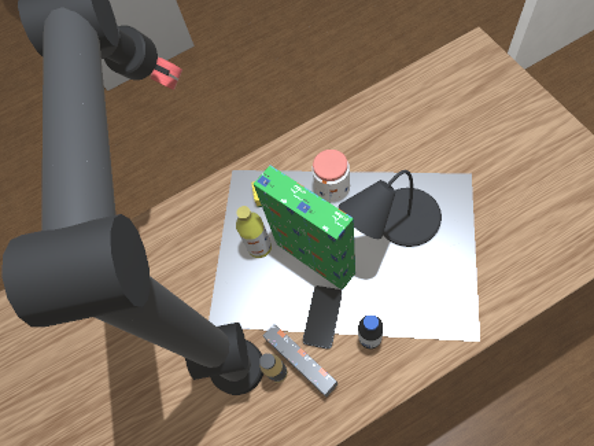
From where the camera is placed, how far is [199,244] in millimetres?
1273

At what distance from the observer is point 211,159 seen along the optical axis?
2172mm

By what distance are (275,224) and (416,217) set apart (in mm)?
351

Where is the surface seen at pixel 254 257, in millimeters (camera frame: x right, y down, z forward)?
(-104, 85, 1237)

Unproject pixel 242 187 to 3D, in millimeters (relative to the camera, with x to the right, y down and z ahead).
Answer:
(-143, -91, 1331)

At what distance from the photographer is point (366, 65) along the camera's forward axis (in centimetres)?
229.7

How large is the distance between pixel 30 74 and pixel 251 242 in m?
1.957

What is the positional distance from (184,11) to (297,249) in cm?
188.9

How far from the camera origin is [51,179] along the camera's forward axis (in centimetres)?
52.6

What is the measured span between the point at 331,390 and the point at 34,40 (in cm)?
81.9

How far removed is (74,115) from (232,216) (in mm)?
728

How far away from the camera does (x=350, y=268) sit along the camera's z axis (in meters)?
1.117

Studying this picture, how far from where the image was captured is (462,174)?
126.9 centimetres

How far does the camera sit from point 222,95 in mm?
2319

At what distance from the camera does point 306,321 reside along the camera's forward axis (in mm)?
1144

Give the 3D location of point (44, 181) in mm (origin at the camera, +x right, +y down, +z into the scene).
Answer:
(-261, -42, 533)

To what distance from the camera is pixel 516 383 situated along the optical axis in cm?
163.3
